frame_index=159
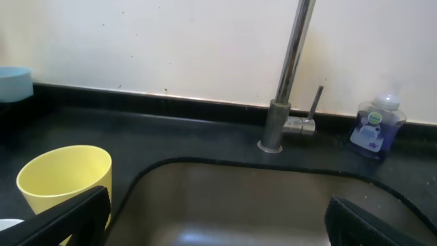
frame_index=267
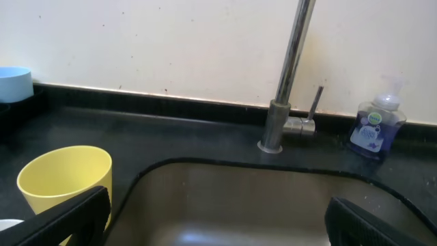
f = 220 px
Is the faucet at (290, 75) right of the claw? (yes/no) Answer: Yes.
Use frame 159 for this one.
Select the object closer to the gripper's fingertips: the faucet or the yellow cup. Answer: The yellow cup.
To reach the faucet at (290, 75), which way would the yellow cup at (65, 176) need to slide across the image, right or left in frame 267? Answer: Right.
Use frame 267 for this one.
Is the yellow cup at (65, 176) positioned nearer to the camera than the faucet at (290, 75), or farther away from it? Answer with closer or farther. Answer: Closer.
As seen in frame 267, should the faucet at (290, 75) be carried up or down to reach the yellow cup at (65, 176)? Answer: Down.
